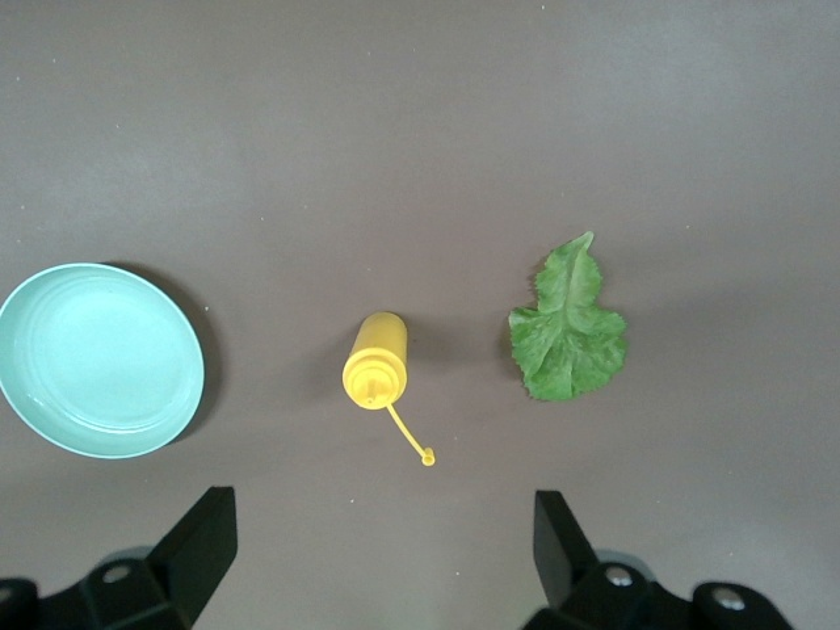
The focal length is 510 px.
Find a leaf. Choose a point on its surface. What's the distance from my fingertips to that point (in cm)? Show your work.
Where the fingertips would meet: pixel (389, 501), depth ≈ 16.4 cm
Leaf: pixel (570, 348), depth ≈ 50.9 cm
Ahead = object depth - fingertip depth = 50.9 - 16.4 = 34.5 cm
Right of the fingertips ≈ 15.8 cm
Down from the fingertips ≈ -2.8 cm
Distance = sqrt(ahead^2 + right^2 + down^2) = sqrt(34.5^2 + 15.8^2 + (-2.8)^2) = 38.0 cm
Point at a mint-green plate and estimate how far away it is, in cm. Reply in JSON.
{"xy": [103, 364], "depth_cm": 50.5}
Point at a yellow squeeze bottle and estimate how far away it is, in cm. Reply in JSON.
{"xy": [374, 377], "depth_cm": 36.1}
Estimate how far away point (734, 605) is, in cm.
9.2
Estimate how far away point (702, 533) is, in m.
0.575
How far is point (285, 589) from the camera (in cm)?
58.0
